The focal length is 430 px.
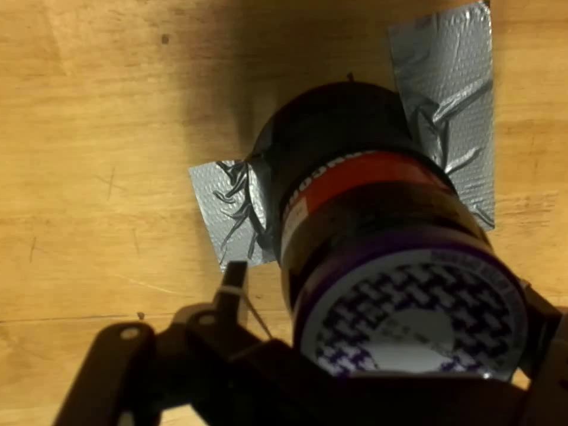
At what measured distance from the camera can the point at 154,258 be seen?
0.858ft

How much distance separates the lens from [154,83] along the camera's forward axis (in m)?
0.216

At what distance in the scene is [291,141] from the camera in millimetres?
206

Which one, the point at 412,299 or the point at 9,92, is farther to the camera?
the point at 9,92

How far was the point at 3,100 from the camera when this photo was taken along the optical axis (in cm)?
21.9

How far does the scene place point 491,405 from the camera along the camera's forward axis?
0.286 feet

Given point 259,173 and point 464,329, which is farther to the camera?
point 259,173

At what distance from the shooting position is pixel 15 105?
0.723ft

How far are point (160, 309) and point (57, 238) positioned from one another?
0.075 meters

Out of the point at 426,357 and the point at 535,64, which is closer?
the point at 426,357

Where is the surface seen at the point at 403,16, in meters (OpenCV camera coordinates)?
(0.056, -0.092, 0.204)

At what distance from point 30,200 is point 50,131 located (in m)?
0.045

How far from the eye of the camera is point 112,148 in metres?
0.231

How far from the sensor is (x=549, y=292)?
10.84 inches

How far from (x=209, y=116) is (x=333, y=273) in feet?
0.448

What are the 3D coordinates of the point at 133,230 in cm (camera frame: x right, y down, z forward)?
(-8.8, 1.0, 25.3)

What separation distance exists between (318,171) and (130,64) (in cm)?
11.5

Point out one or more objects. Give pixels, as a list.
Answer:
- thin pale band (232, 290)
